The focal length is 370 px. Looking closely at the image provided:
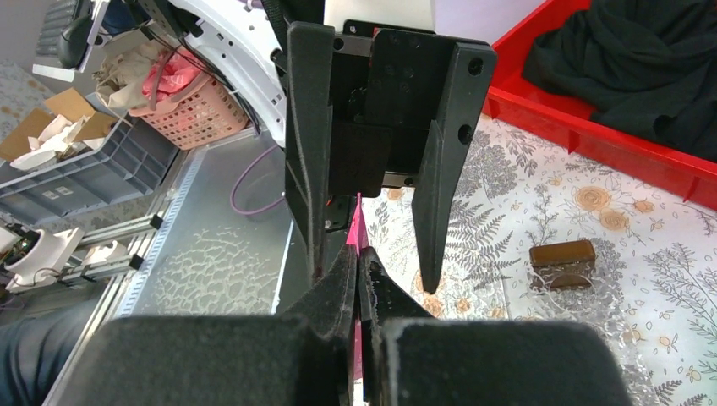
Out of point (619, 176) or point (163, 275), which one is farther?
point (163, 275)

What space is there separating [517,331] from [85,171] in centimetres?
117.5

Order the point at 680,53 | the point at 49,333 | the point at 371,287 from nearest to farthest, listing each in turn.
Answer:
the point at 371,287
the point at 680,53
the point at 49,333

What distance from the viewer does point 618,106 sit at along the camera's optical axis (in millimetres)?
466

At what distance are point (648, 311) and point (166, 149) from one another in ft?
3.65

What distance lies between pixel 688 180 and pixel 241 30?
500 millimetres

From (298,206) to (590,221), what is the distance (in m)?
0.41

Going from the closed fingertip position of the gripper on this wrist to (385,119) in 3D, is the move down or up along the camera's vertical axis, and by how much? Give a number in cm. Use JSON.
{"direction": "up", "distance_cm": 6.7}

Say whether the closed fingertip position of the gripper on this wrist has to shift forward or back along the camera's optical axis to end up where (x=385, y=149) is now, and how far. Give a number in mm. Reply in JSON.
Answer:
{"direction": "forward", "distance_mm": 65}

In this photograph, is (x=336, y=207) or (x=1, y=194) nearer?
(x=336, y=207)

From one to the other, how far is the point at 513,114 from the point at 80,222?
3.914 feet

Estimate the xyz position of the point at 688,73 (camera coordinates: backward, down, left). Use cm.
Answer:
(-45.6, -16.9, -41.1)

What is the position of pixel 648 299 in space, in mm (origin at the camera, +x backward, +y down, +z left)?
(-383, 97, -304)

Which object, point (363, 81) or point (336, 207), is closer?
point (363, 81)

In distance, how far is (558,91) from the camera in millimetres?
586

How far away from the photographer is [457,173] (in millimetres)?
183

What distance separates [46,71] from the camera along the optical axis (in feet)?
2.36

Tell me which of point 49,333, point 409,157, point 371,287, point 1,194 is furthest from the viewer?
point 1,194

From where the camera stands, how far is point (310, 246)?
16.8 centimetres

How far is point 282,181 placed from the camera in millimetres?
759

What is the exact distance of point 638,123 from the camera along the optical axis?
1.330 ft

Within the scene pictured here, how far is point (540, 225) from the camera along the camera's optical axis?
1.576 ft

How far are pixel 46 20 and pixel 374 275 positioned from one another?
103.9 centimetres

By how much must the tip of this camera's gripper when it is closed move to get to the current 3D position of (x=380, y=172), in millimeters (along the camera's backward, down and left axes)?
(-75, -39, -12)

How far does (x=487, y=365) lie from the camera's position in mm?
31

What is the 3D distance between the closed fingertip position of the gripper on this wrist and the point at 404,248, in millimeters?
403

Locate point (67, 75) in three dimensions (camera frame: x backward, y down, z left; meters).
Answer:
(-0.660, -0.240, 0.538)
